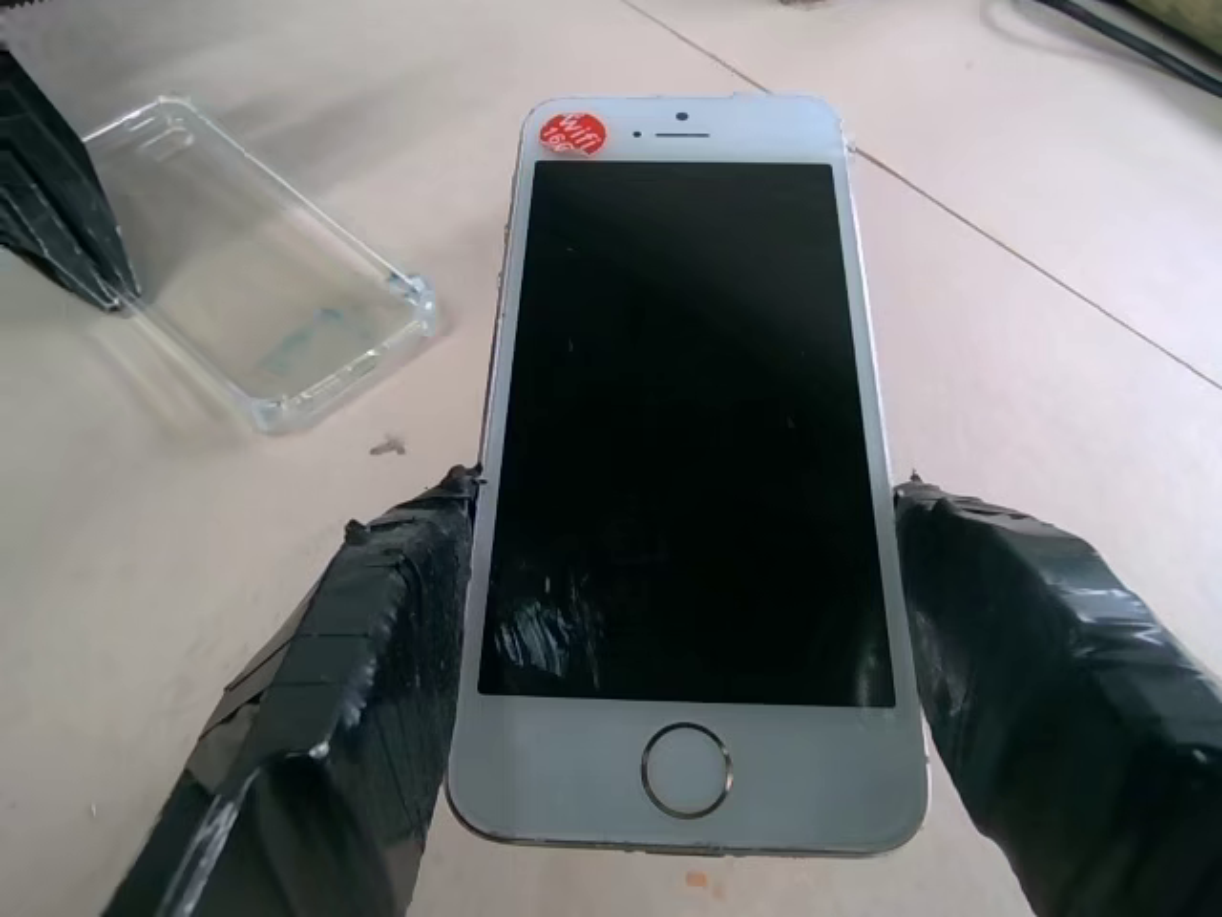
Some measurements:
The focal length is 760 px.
Input: In terms of depth, which comes first from the camera: the white smartphone or the red sticker?
Output: white smartphone
